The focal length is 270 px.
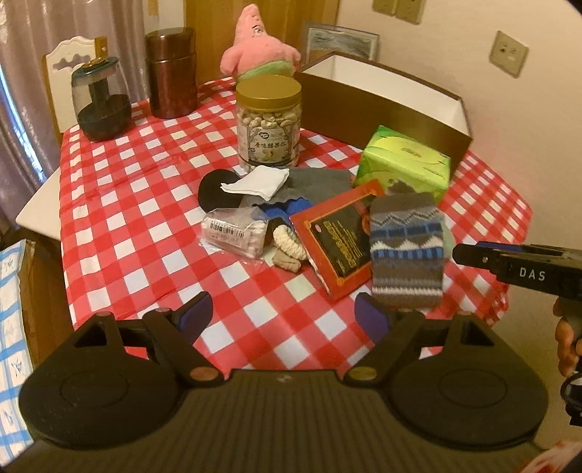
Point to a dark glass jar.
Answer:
[102, 106]

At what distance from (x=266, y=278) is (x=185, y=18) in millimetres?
632

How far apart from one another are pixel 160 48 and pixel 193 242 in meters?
0.395

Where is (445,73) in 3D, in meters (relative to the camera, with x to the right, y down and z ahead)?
(0.413, -0.401, 0.517)

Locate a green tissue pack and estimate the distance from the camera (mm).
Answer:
[404,160], 343 mm

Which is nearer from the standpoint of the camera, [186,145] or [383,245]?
[383,245]

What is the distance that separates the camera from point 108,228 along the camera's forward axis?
1.067ft

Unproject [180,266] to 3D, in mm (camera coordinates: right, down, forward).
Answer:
(-123, 43, 304)

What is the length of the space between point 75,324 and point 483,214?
65.9 cm

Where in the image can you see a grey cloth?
(320, 182)

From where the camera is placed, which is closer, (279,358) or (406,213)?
(279,358)

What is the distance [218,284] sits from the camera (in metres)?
0.296

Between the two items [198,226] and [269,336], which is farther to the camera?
[198,226]

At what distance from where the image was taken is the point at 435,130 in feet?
1.253

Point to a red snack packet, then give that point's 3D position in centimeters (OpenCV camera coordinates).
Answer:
[338, 237], at (6.5, 0.7, 31.8)

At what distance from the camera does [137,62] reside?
3.507 ft

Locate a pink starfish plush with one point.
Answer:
[260, 44]

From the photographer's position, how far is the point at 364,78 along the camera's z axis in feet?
1.927

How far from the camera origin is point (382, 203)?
329 millimetres

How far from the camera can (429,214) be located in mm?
288

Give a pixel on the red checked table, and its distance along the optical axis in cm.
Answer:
(146, 204), 36.0 cm

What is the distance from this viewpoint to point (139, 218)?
13.47 inches

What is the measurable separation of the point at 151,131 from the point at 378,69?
54.1 cm
